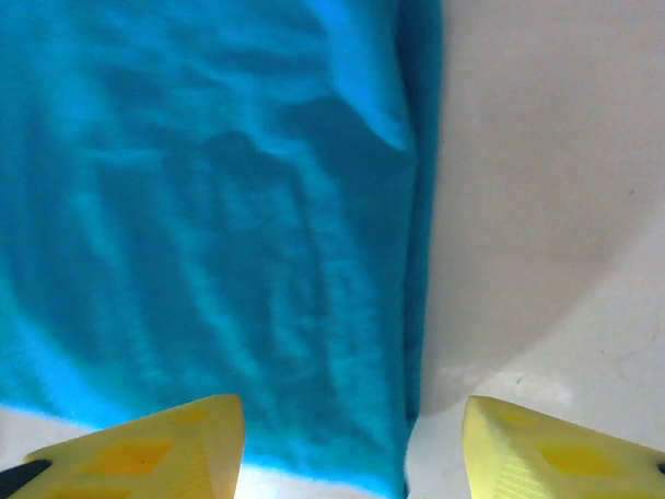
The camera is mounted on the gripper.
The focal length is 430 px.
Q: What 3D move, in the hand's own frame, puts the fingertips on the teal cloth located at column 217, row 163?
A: 0.040m to the left, 0.042m up and 0.056m forward
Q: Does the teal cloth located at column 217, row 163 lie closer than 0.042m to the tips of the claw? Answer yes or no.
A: no
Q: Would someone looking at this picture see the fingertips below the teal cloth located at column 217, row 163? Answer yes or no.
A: yes
